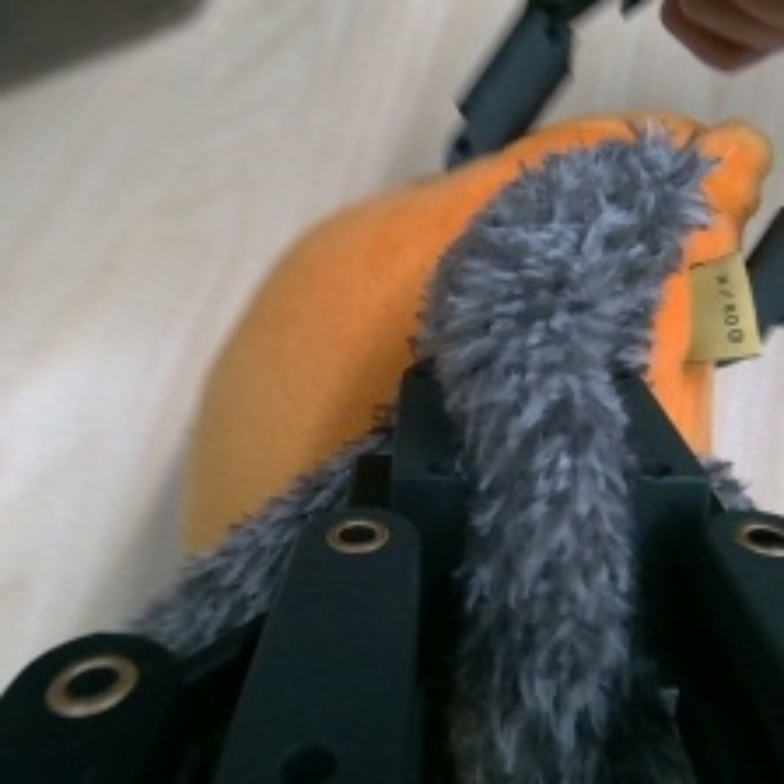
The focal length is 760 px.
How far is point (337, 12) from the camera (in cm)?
30.8
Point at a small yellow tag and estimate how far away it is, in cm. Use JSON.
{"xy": [726, 313], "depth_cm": 12.7}
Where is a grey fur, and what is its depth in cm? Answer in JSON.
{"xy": [547, 418], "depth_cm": 7.8}
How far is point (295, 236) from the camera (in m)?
0.256
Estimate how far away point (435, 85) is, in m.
0.298
